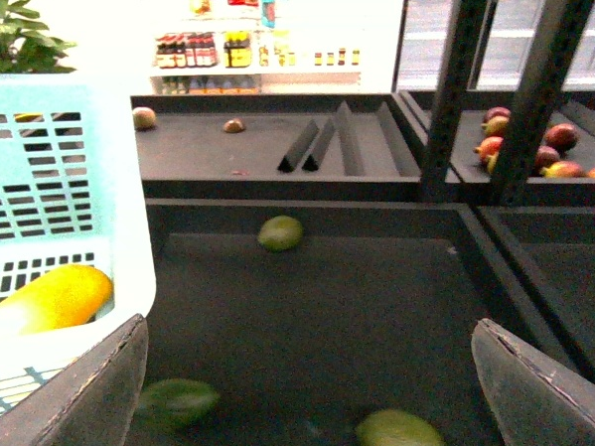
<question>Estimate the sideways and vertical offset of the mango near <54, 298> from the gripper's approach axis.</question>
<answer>20.0 centimetres left, 14.1 centimetres down</answer>
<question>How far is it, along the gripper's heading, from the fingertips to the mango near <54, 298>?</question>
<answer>19.1 centimetres</answer>
